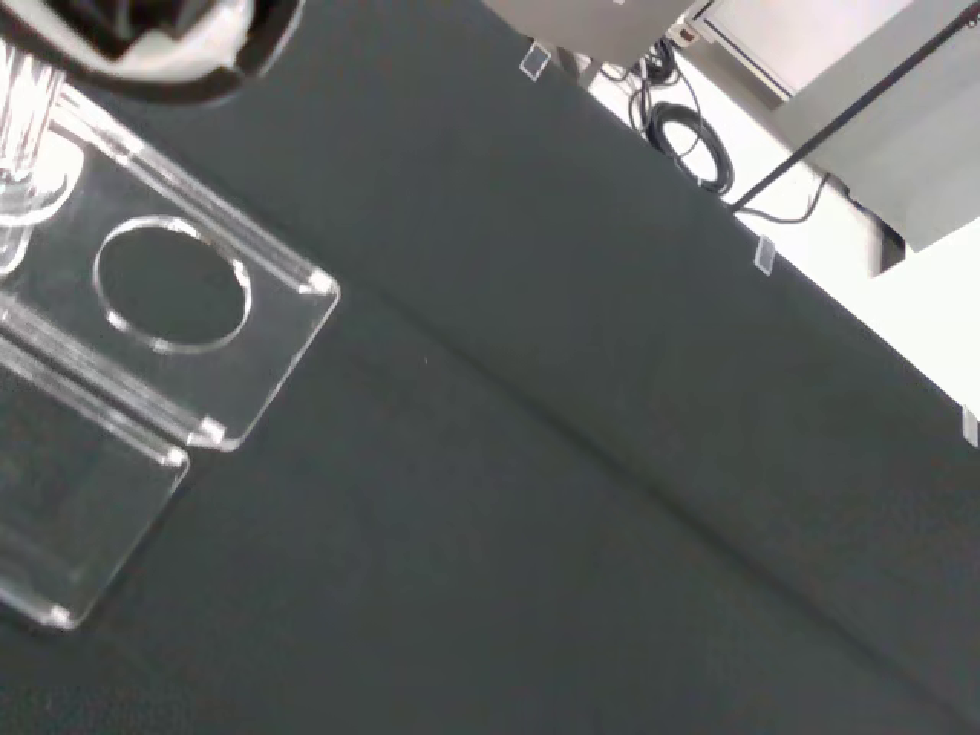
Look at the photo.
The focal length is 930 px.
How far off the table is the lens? It's 42.7 centimeters up.
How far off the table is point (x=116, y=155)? Its height is 19.1 centimeters.
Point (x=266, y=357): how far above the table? It's 18.9 centimeters up.
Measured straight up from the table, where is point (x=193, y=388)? It's 18.7 centimeters up.
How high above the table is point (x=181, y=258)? It's 19.0 centimeters up.
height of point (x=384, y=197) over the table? Its height is 0.0 centimeters.
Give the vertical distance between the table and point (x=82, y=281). Its height is 18.6 centimeters.
